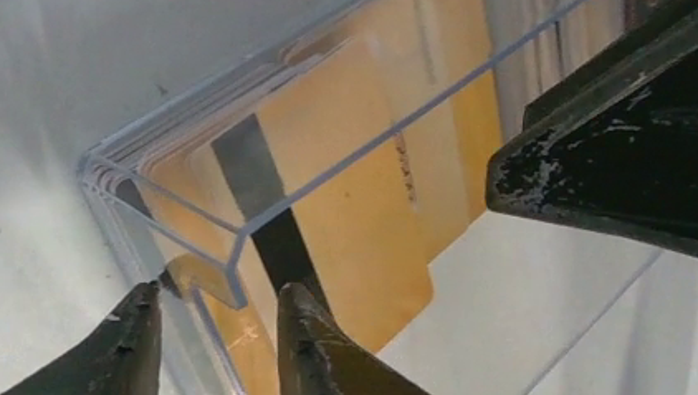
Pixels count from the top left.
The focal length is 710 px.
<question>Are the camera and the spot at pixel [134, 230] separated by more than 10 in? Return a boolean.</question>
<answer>False</answer>
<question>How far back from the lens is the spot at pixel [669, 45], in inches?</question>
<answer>The z-distance from the camera to the spot at pixel [669, 45] is 5 in.</answer>
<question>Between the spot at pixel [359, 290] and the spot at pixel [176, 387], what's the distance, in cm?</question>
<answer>The vector from the spot at pixel [359, 290] to the spot at pixel [176, 387] has a length of 6 cm.</answer>
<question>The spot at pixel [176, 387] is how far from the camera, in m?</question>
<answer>In camera coordinates, the spot at pixel [176, 387] has a depth of 0.19 m.</answer>
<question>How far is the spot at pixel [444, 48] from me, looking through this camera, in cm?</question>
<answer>The estimated depth of the spot at pixel [444, 48] from the camera is 21 cm.</answer>
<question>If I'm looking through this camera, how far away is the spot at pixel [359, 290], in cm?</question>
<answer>The spot at pixel [359, 290] appears at a camera distance of 19 cm.</answer>
